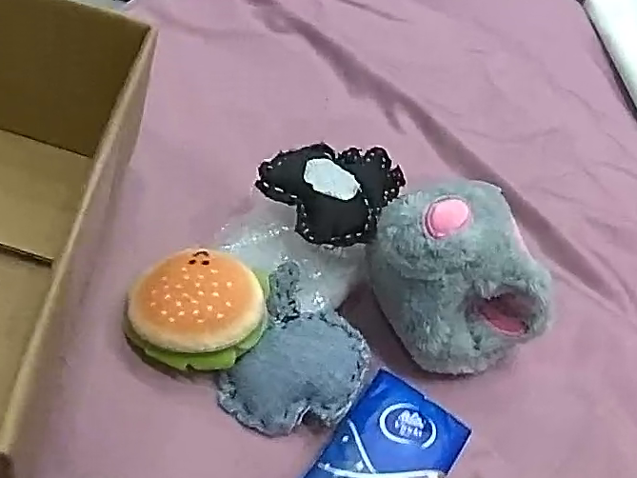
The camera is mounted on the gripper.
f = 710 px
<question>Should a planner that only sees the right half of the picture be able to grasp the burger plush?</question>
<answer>no</answer>
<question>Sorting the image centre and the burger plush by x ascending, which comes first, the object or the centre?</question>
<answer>the object</answer>
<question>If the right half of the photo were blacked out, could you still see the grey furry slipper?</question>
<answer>no</answer>
